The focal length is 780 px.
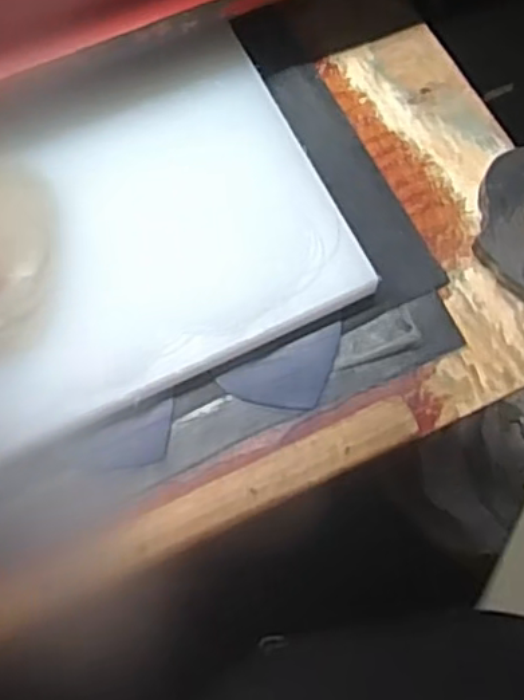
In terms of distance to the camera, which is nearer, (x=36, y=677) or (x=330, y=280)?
(x=36, y=677)

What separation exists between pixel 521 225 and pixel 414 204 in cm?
8.5

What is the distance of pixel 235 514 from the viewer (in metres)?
0.557

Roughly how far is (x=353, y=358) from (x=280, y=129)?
7.56 inches

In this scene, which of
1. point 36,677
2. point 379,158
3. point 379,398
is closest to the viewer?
point 36,677

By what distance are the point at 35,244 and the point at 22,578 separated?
235mm

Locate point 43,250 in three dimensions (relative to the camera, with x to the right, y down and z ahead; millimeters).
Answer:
(-169, -78, 598)

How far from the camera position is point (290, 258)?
59.3cm

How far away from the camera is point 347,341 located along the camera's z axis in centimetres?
60.7

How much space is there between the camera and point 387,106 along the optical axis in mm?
678

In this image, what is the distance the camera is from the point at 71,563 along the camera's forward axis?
1.793 ft

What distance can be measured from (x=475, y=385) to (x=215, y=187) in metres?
0.249

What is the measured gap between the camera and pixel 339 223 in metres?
0.597

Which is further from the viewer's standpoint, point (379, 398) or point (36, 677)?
point (379, 398)

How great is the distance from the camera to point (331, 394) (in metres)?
0.599

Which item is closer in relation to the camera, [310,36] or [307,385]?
[307,385]

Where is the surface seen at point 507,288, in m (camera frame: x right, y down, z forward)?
(0.193, -0.051, 0.628)

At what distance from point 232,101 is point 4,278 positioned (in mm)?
233

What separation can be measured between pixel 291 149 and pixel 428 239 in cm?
13.4

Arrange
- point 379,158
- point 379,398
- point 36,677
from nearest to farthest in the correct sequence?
point 36,677 → point 379,398 → point 379,158

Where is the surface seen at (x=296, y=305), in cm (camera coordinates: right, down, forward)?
(2.6, -3.5, 58.3)

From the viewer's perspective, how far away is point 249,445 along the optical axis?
1.911ft

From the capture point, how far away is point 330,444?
0.568m
